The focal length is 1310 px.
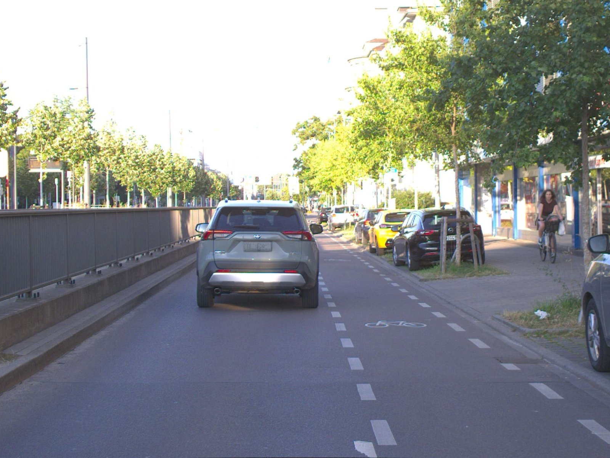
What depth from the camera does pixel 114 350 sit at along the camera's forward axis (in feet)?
47.2

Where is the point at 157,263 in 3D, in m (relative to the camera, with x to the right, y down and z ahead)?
(-2.83, 0.66, 25.04)

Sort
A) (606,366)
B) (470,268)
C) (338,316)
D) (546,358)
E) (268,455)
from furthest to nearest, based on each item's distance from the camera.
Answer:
(470,268) > (338,316) > (546,358) > (606,366) > (268,455)

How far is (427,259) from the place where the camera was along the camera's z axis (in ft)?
105

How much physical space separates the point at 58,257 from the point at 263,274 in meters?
3.71

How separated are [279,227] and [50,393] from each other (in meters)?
9.51

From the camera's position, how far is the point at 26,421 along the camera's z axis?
9628mm

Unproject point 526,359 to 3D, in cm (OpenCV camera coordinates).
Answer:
(232, 136, 1371)

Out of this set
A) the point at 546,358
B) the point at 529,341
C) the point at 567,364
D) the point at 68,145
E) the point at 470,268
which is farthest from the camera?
the point at 68,145

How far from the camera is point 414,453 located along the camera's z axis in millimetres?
8398

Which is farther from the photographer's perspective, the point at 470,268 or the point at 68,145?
the point at 68,145

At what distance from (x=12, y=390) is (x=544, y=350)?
6.21 meters

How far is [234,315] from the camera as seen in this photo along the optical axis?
62.4ft

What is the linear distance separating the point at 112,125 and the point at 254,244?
54.7 meters

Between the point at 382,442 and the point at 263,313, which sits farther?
the point at 263,313

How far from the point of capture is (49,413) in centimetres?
1007

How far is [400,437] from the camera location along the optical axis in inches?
356

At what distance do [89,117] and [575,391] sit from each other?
53199 mm

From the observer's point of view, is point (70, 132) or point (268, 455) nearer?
point (268, 455)

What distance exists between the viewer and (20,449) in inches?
333

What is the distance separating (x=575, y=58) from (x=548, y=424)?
278 inches

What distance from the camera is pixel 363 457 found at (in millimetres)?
8368

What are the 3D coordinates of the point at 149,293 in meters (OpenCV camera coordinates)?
(-2.53, 1.04, 21.28)
